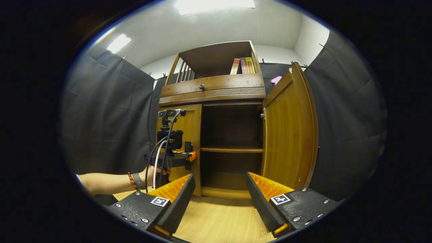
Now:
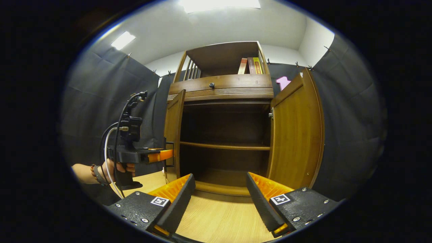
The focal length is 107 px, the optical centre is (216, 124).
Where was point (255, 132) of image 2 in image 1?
[250, 134]
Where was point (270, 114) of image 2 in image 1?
[262, 115]
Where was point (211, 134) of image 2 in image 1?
[205, 136]
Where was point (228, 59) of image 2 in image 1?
[222, 60]
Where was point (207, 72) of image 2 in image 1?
[201, 73]
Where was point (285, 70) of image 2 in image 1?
[280, 69]
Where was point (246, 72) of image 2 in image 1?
[238, 72]
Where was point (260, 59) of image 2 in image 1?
[253, 59]
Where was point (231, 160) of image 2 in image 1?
[226, 163]
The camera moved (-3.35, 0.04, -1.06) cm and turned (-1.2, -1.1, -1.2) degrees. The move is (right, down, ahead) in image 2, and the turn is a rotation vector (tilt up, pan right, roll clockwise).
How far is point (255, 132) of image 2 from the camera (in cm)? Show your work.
In image 1: (250, 134)
Lens distortion: small
Corrected for the turn = (250, 134) rotated by (1.2, 1.1, 1.2) degrees = (252, 133)
Shift in x = 252 − 255 = -3 px, too small to triangulate
Depth ≈ 77.5 cm
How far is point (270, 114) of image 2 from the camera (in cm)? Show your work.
In image 1: (262, 115)
Lens distortion: too large to triangulate
Depth ≈ 41.6 cm
